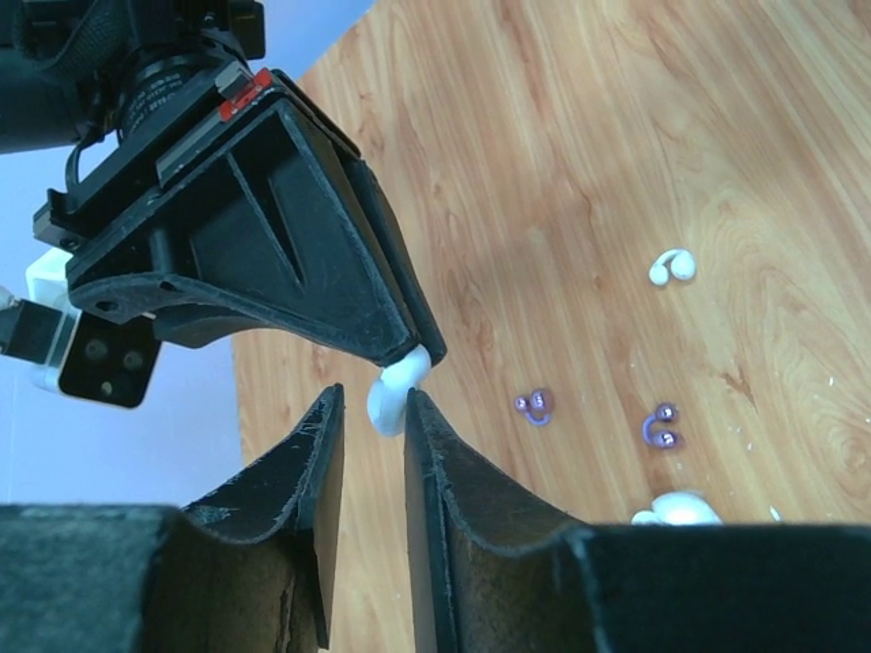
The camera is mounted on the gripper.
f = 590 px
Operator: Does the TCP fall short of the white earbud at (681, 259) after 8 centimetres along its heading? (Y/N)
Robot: Y.
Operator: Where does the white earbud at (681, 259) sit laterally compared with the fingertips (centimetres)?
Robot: Right by 19.1 centimetres.
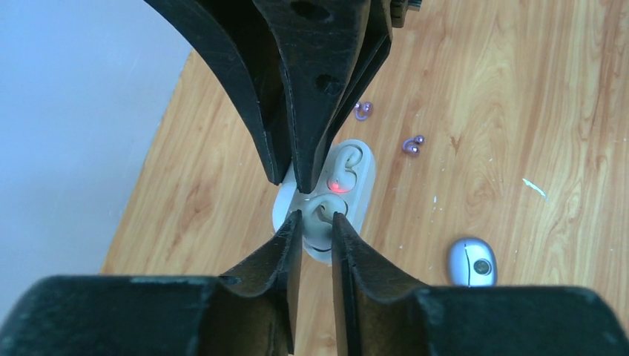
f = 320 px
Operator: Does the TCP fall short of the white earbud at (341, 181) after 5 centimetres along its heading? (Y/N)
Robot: N.
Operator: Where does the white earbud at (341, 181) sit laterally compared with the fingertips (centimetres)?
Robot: Right by 1.2 centimetres.
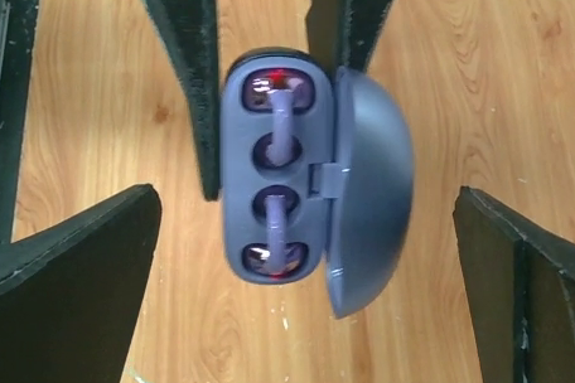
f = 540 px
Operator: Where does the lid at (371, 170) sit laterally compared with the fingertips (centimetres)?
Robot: Right by 1.6 centimetres.
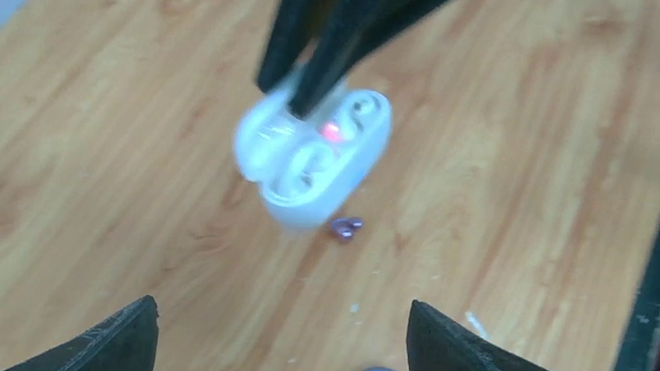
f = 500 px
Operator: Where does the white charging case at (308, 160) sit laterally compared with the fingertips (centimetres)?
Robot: Right by 0.9 centimetres.
